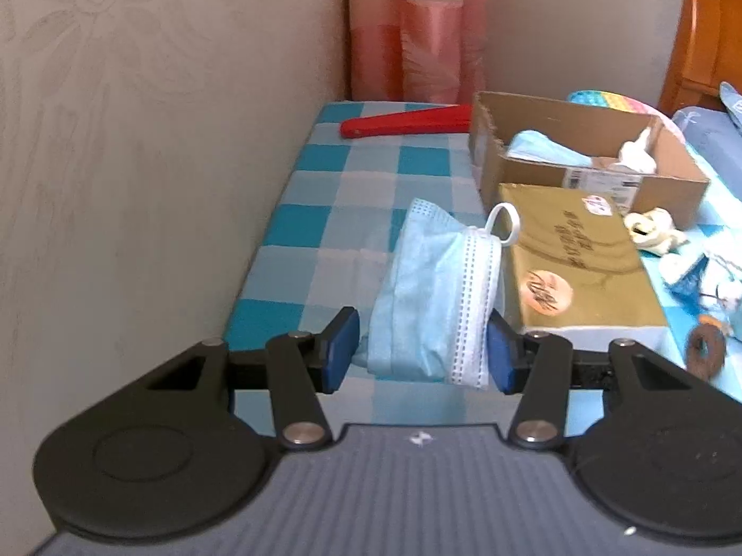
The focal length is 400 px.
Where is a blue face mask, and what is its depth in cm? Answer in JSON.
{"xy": [434, 301], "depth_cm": 14.1}
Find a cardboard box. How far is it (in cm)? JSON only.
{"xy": [594, 130], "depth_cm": 41.2}
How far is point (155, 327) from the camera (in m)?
0.17
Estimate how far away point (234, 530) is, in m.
0.04
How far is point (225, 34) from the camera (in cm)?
21.7
